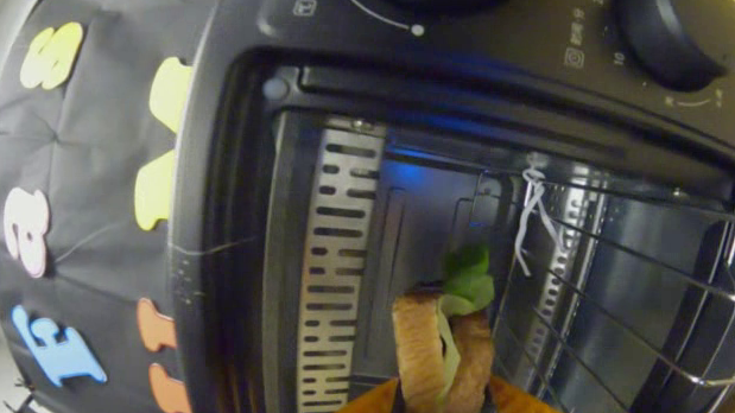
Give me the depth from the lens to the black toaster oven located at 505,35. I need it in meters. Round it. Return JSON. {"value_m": 0.07}
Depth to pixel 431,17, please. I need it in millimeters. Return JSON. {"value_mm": 72}
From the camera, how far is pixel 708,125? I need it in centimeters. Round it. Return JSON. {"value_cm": 7}
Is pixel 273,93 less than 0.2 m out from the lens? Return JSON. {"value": true}
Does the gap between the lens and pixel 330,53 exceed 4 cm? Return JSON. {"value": true}
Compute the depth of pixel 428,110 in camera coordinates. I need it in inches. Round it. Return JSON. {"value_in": 3}
